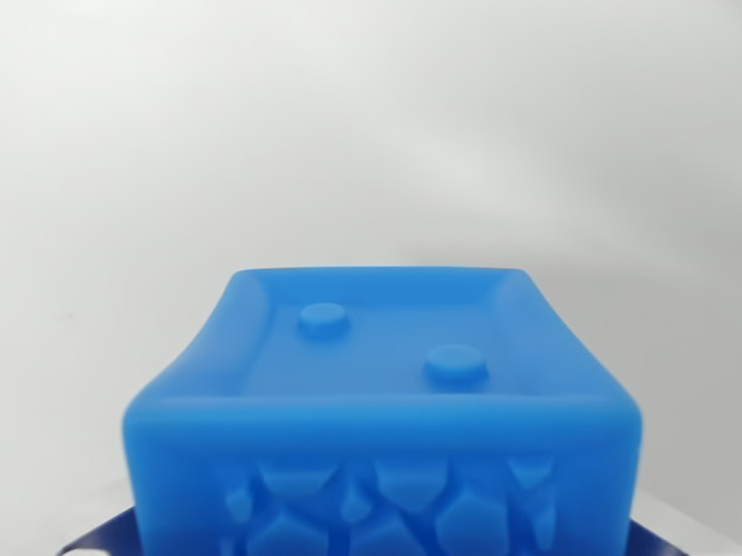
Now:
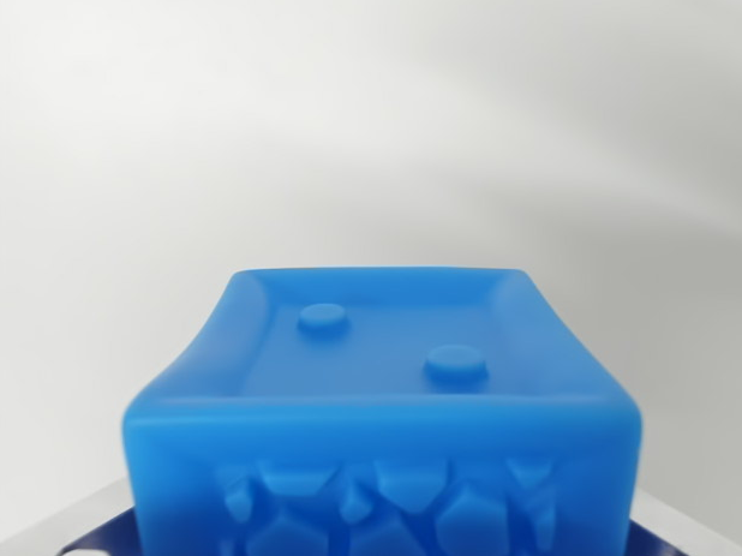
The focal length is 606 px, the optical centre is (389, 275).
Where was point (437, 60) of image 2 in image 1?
out of view
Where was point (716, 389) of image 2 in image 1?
hidden
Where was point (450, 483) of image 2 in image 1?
moved
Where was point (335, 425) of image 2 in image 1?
moved
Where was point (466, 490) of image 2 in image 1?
moved
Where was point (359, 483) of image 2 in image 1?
moved
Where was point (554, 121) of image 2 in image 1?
[72, 24]
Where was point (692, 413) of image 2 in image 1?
hidden
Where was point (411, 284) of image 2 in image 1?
moved
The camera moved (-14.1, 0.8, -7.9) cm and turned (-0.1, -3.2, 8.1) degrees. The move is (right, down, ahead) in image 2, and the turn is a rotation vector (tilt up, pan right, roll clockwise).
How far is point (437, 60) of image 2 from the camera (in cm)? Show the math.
Same point in image 1: out of view, so can't triangulate
Depth ≈ 22.9 cm
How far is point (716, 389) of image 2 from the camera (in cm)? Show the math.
Same point in image 1: hidden, so can't triangulate
Depth ≈ 26.6 cm
